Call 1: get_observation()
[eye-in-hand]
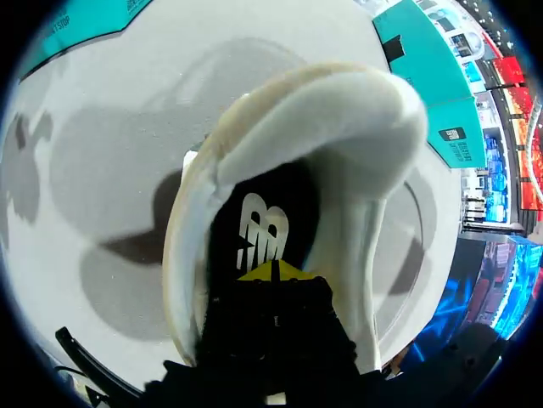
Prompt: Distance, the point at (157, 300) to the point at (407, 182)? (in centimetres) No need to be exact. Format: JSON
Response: {"value_cm": 34}

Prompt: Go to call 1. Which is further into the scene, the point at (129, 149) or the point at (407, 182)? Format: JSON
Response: {"value": "point at (407, 182)"}

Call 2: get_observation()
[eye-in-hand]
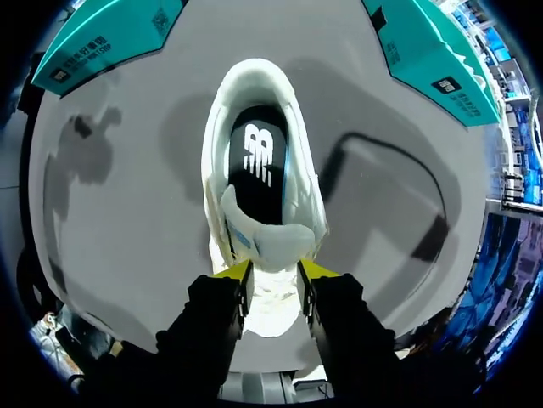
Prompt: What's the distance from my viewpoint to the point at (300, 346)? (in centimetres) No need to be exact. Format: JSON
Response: {"value_cm": 24}

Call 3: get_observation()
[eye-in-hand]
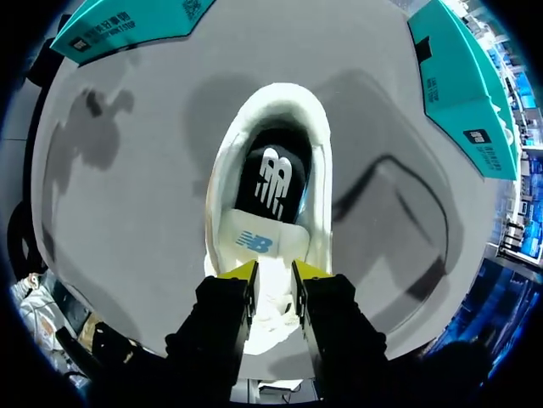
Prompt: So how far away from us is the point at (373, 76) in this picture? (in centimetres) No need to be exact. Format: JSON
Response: {"value_cm": 19}

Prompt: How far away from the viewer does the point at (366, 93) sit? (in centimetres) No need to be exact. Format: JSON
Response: {"value_cm": 19}

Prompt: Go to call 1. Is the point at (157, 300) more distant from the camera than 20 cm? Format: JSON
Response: {"value": false}

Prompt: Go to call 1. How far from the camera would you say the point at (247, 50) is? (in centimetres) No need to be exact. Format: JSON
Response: {"value_cm": 13}

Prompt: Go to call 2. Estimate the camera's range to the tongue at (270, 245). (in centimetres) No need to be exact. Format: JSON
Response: {"value_cm": 11}

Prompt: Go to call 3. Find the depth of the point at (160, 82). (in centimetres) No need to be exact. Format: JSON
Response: {"value_cm": 17}

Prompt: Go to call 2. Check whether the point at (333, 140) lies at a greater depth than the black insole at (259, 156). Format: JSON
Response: {"value": true}

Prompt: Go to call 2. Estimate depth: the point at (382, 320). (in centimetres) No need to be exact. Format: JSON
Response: {"value_cm": 26}

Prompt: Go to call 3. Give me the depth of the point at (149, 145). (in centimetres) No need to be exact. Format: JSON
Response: {"value_cm": 18}

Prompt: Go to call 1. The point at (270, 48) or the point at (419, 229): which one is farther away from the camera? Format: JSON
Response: {"value": "point at (419, 229)"}

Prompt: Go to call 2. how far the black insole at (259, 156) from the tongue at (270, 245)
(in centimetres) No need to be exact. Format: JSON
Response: {"value_cm": 9}

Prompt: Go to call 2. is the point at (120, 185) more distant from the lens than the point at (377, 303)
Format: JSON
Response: {"value": false}

